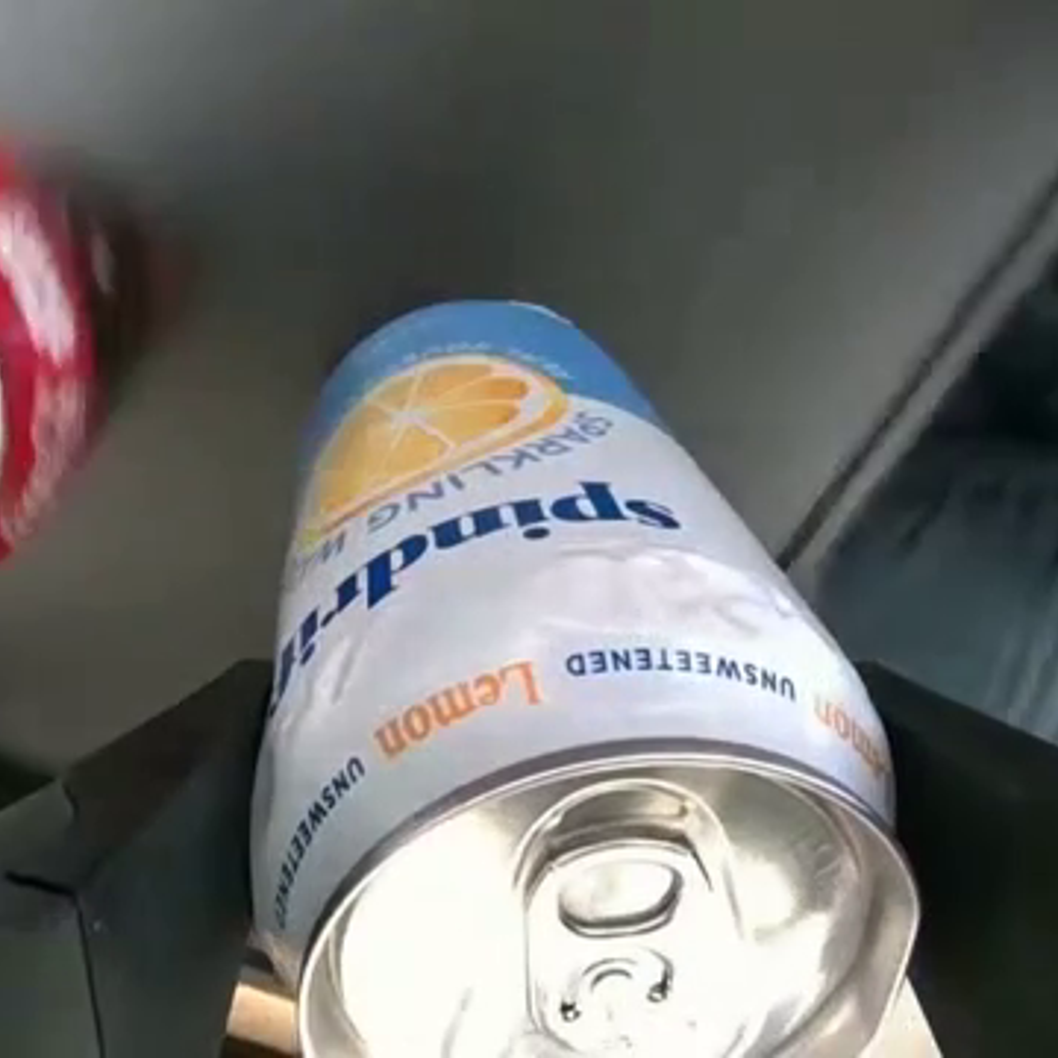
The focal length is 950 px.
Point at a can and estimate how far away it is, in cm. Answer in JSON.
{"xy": [583, 865], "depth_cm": 8.4}
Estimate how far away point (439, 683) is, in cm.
8.2
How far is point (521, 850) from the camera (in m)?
0.083
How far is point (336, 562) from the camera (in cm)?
10.2
